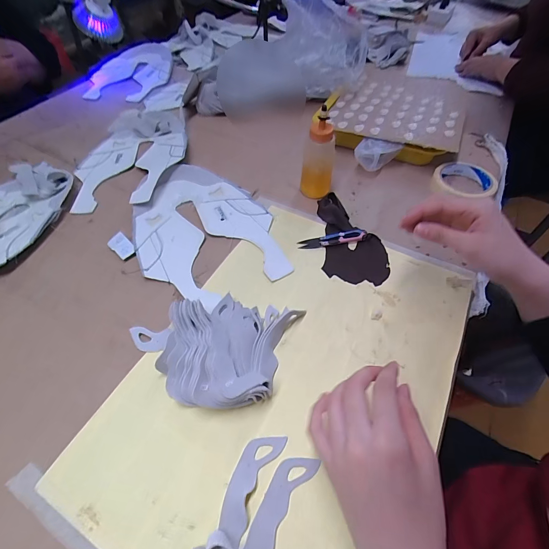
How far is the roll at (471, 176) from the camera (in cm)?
53.8
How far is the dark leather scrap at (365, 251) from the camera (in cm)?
47.0
